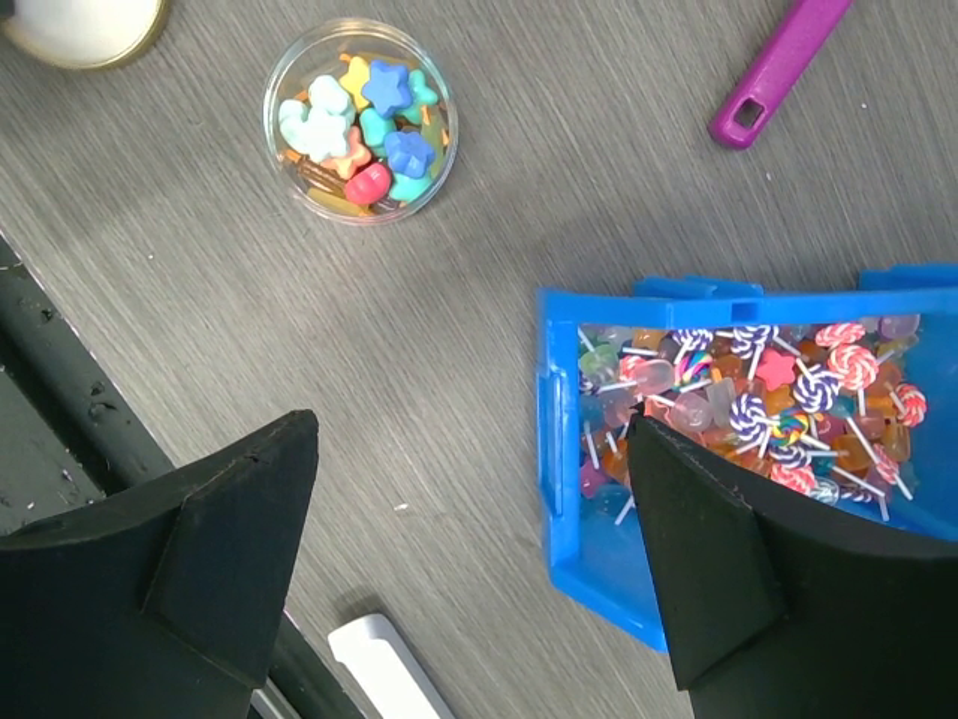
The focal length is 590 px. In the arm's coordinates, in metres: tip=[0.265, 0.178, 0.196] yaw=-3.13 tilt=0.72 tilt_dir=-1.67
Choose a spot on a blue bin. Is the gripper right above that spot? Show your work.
Blue bin: at (563, 450)
Going straight down, the gripper lands at: (446, 340)
Error right in the picture: about 0.055 m
Error up in the picture: about -0.048 m
Picture right, in the arm's axes = (cos(yaw), sin(yaw)) = (cos(-3.13), sin(-3.13)) = (-1.000, -0.012)
Picture up, in the arm's axes = (-sin(yaw), cos(yaw)) = (0.012, -1.000)
Move = error right * picture right + error up * picture up = 0.055 * (-1.000, -0.012) + (-0.048) * (0.012, -1.000) = (-0.056, 0.047) m
Goal = tip + move = (0.265, 0.178) + (-0.056, 0.047) = (0.209, 0.225) m
Length of the move = sqrt((-0.056)^2 + 0.047^2) = 0.073 m
Lined up (within 0.02 m)? 0.073 >= 0.02, so no
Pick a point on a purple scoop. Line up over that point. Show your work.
Purple scoop: at (779, 68)
Going straight down, the gripper lands at: (446, 340)
Error right in the picture: about 0.163 m
Error up in the picture: about 0.138 m
Picture right, in the arm's axes = (cos(yaw), sin(yaw)) = (cos(-3.13), sin(-3.13)) = (-1.000, -0.012)
Picture up, in the arm's axes = (-sin(yaw), cos(yaw)) = (0.012, -1.000)
Move = error right * picture right + error up * picture up = 0.163 * (-1.000, -0.012) + 0.138 * (0.012, -1.000) = (-0.161, -0.140) m
Goal = tip + move = (0.265, 0.178) + (-0.161, -0.140) = (0.104, 0.038) m
Length of the move = sqrt((-0.161)^2 + (-0.140)^2) = 0.213 m
Lined up before the move (within 0.02 m)? 0.213 >= 0.02, so no
